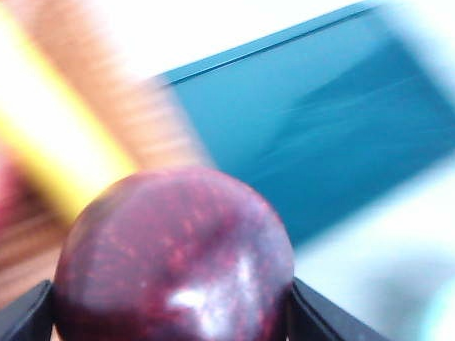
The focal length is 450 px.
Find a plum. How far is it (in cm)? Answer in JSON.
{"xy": [175, 271], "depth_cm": 9.4}
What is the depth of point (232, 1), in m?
0.38
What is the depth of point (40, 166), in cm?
24.5
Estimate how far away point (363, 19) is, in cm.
39.6
